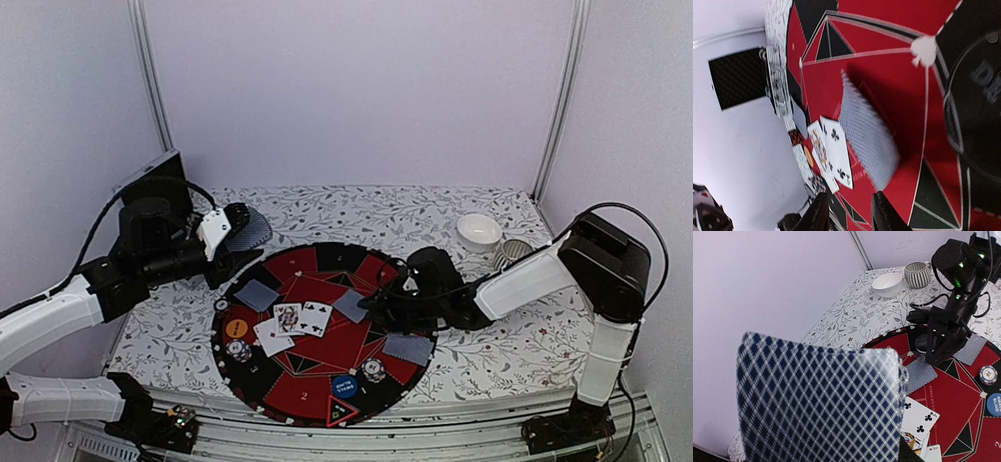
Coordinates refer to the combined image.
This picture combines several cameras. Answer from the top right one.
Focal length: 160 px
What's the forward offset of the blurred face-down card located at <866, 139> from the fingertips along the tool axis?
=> Measured along the approach axis, the fingertips are short of the blurred face-down card located at <866, 139> by 3.9 cm.
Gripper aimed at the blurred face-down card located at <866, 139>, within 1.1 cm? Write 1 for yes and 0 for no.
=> 0
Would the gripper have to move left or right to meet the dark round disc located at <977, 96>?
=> Compared with the jaws, the dark round disc located at <977, 96> is off to the right.
